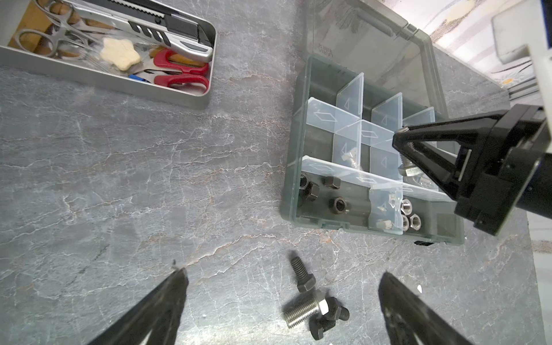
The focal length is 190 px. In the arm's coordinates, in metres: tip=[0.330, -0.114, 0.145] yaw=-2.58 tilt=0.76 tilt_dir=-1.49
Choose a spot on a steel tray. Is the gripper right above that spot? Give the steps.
Steel tray: at (179, 98)
Spot straight below the gripper: (233, 240)
Error right in the picture ≈ -0.064 m
Error up in the picture ≈ 0.137 m
Picture right, in the arm's axes = (cos(yaw), sin(yaw)) = (cos(-2.58), sin(-2.58)) = (-0.846, -0.533)
Picture up, in the arm's axes = (-sin(yaw), cos(yaw)) = (0.533, -0.846)
Move = error right × picture right + error up × picture up = -0.064 × (-0.846, -0.533) + 0.137 × (0.533, -0.846) = (0.127, -0.082) m
Target = tip + move = (0.330, -0.114) + (0.127, -0.082) = (0.457, -0.196) m
Length of the move = √(0.127² + (-0.082)²) = 0.151 m
Lined up (within 0.02 m)? 0.151 ≥ 0.02, so no
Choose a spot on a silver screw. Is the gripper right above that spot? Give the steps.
Silver screw: at (302, 311)
Spot straight below the gripper: (233, 240)
Error right in the picture ≈ 0.077 m
Error up in the picture ≈ -0.075 m
Picture right, in the arm's axes = (cos(yaw), sin(yaw)) = (cos(-2.58), sin(-2.58)) = (-0.846, -0.533)
Picture up, in the arm's axes = (-sin(yaw), cos(yaw)) = (0.533, -0.846)
Move = error right × picture right + error up × picture up = 0.077 × (-0.846, -0.533) + (-0.075) × (0.533, -0.846) = (-0.105, 0.022) m
Target = tip + move = (0.330, -0.114) + (-0.105, 0.022) = (0.225, -0.092) m
Length of the move = √((-0.105)² + 0.022²) = 0.107 m
Lined up (within 0.02 m)? 0.107 ≥ 0.02, so no
